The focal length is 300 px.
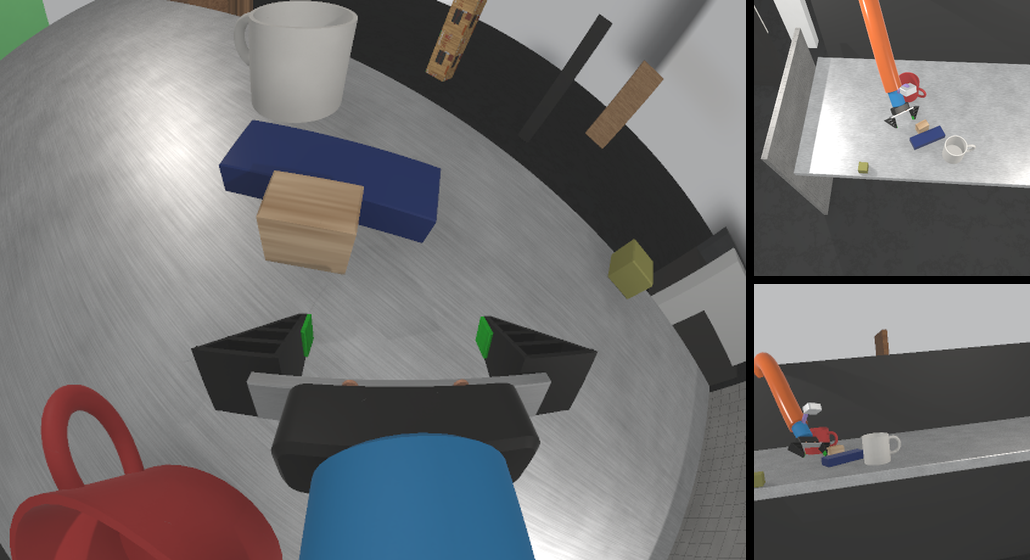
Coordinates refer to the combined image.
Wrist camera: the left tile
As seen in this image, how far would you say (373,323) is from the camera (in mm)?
154

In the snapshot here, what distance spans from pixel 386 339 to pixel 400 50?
2389mm

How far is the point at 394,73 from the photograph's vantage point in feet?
5.237

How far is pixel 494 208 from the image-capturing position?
8.22 inches

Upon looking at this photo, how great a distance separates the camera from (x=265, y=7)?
0.151 m

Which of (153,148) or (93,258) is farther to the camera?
(153,148)

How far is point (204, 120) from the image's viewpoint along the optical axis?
0.191 m

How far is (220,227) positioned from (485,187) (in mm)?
189

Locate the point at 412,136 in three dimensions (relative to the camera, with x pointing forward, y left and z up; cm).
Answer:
(22.3, -3.1, 11.4)

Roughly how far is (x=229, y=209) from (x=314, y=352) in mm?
97

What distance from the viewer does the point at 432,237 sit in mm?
185

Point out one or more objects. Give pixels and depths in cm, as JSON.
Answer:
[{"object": "mug", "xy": [295, 57], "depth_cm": 15.5}, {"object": "block", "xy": [381, 173], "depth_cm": 16.5}]

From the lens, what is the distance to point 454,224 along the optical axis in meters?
0.193

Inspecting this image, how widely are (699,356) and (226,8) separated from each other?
3.363 metres

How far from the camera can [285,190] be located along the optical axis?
126 millimetres

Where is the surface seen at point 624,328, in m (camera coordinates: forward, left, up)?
(0.194, -0.213, -0.041)

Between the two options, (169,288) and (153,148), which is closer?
(169,288)

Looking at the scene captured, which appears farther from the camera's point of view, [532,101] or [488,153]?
[532,101]
